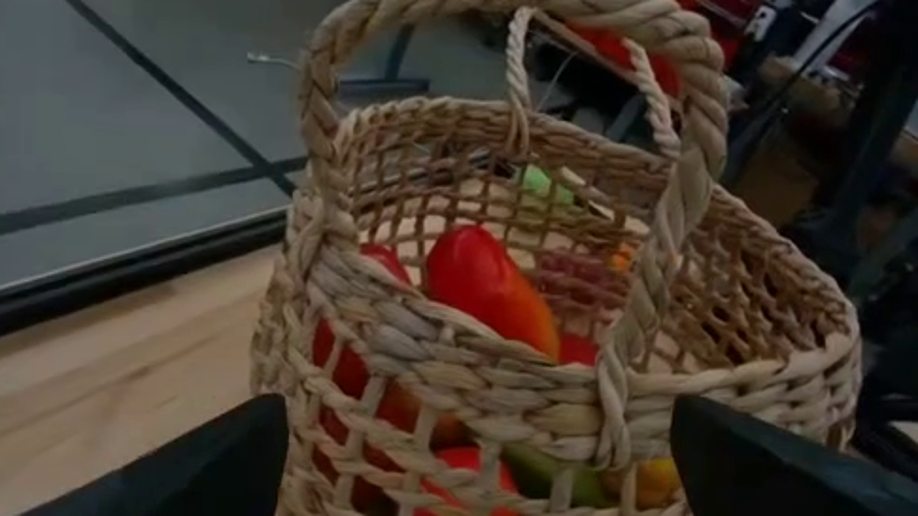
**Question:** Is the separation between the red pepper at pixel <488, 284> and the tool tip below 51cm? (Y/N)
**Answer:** Y

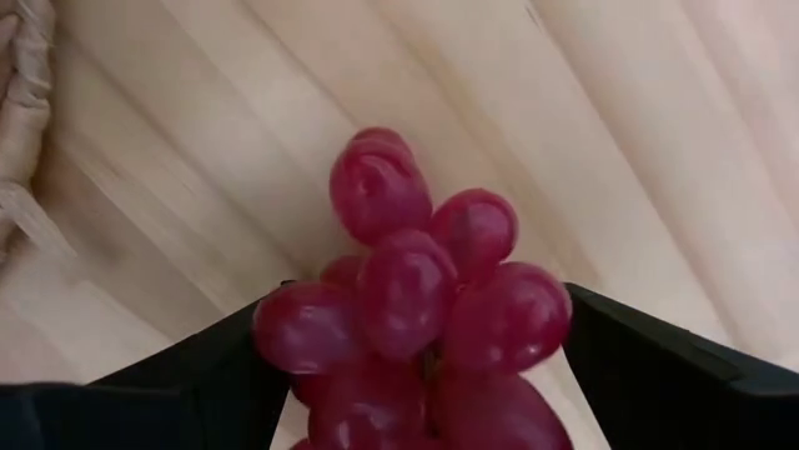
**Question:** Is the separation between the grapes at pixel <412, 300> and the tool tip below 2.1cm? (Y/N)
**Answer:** N

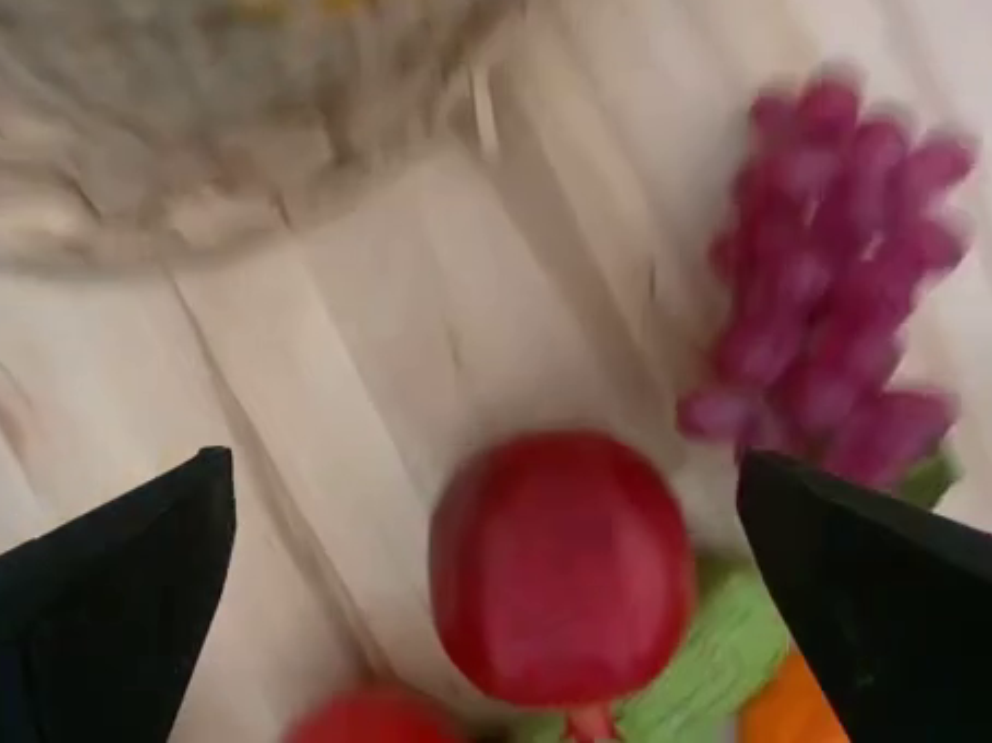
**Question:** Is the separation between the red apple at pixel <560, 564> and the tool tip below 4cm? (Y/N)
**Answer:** N

